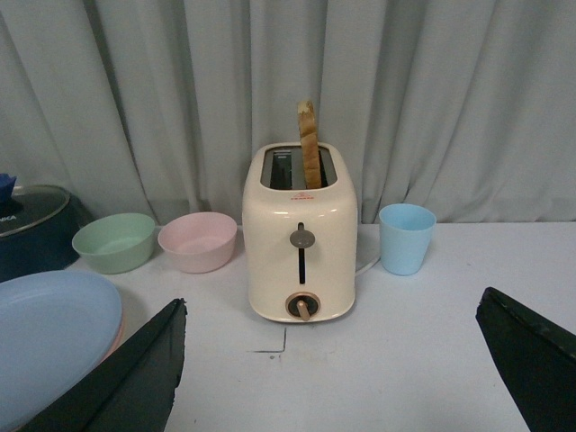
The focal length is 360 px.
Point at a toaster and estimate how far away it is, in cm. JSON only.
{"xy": [301, 229], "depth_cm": 34.8}
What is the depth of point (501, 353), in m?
0.088
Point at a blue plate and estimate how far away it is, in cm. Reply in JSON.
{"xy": [60, 317], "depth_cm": 43.7}
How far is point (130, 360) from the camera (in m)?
0.077
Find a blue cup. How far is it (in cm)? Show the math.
Pixel: (407, 256)
Opposite edges: (407, 203), (407, 274)
Apparent size = 274 - 203 = 71 px
Real size ≈ 10.2 cm
Distance from the camera = focal length · real size / apparent size = 360 · 10.2 / 71 = 51.7 cm
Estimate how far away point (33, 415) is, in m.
0.329
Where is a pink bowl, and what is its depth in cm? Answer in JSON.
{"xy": [196, 242], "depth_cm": 58.2}
